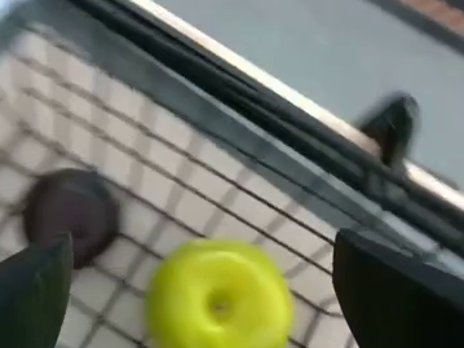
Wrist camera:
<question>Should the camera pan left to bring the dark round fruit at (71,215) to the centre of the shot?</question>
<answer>yes</answer>
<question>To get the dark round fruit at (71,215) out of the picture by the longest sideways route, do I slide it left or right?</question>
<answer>right</answer>
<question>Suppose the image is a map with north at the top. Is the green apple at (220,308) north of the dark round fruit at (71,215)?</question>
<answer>no</answer>
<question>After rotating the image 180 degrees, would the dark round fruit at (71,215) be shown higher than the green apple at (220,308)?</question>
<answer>no</answer>
